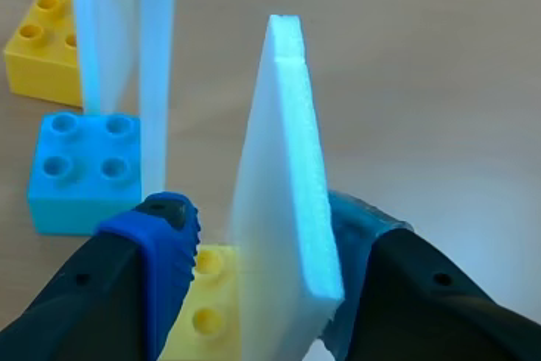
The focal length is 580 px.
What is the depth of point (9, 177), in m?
0.179
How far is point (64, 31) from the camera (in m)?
0.196
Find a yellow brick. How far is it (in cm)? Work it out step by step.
Location: (202, 348)
Endpoints: (180, 312), (240, 338)
Size in the image = sqrt((240 - 180)^2 + (338 - 312)^2) = 65 px
Real size ≈ 1.6 cm
Depth = focal length * real size / size in the image = 580 * 1.6 / 65 = 14.3 cm
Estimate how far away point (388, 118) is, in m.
0.212
